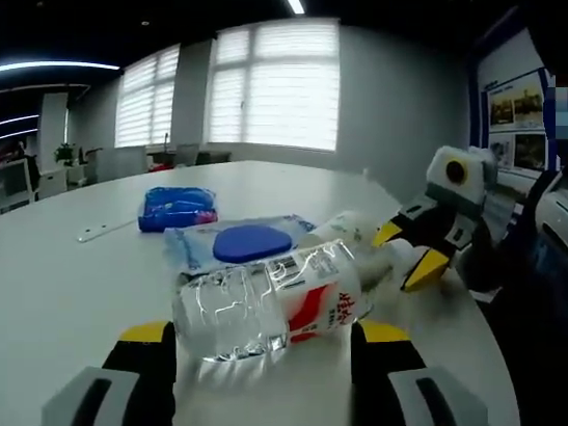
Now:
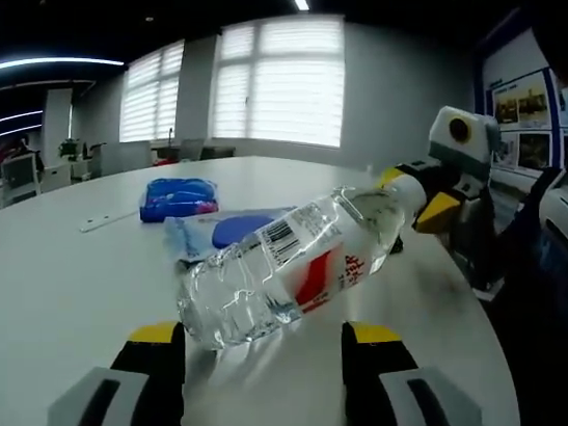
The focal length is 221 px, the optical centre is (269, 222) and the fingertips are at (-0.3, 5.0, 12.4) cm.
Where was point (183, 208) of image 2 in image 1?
[182, 218]
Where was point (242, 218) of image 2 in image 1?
[242, 228]
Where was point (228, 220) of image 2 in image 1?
[228, 231]
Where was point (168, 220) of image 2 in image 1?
[168, 231]
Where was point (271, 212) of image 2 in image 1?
[270, 221]
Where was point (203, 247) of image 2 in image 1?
[204, 259]
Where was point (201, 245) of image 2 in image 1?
[203, 257]
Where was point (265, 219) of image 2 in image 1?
[264, 229]
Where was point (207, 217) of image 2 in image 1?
[206, 227]
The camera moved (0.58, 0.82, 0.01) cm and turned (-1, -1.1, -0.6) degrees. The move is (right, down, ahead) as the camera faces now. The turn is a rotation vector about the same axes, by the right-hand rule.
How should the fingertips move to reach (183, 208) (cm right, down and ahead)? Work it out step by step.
Match in image 1: (182, 218)
Lens distortion: small
With the camera's turn undone = (182, 218) rotated by (1, 1.1, 0.6) degrees = (187, 213)
Disparity in y = 213 - 208 = 5 px, too small to triangulate
Estimated depth: about 32.7 cm
Right of the camera: about -13.6 cm
Down from the camera: about -2.3 cm
From the fingertips = (right, down, depth) - fingertips = (-13.6, -2.3, 32.7) - (-0.3, 5.0, 12.4) = (-13.3, -7.3, 20.3) cm
Between the fingers? no
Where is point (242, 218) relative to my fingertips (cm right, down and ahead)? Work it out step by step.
Match in image 1: (242, 228)
Lens distortion: small
With the camera's turn undone = (242, 228) rotated by (1, 1.1, 0.6) degrees = (246, 224)
Disparity in y = 224 - 218 = 6 px, too small to triangulate
Estimated depth: about 31.7 cm
Right of the camera = (x - centre x) * depth / focal length = (242 - 269) * 31.7 / 221 = -3.9 cm
Down from the camera = (y - centre y) * depth / focal length = (218 - 222) * 31.7 / 221 = -0.6 cm
From the fingertips = (right, down, depth) - fingertips = (-3.9, -0.6, 31.7) - (-0.3, 5.0, 12.4) = (-3.6, -5.6, 19.3) cm
Between the fingers? no
